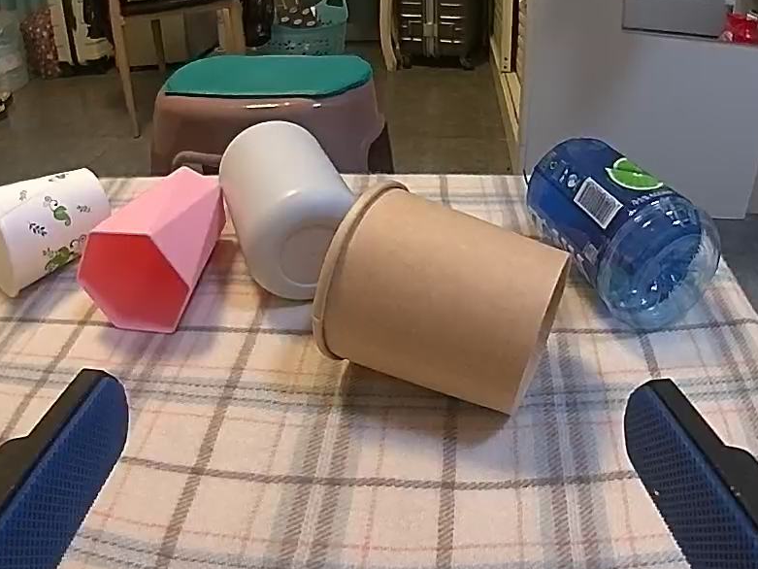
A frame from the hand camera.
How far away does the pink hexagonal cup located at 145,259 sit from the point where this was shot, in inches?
11.2 inches
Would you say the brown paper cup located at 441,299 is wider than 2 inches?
Yes
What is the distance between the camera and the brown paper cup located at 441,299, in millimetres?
226 millimetres
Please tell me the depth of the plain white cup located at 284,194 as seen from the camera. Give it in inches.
11.9 inches
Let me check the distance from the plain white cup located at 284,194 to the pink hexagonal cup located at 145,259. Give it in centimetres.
7.9 centimetres
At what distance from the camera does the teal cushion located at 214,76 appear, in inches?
33.9 inches
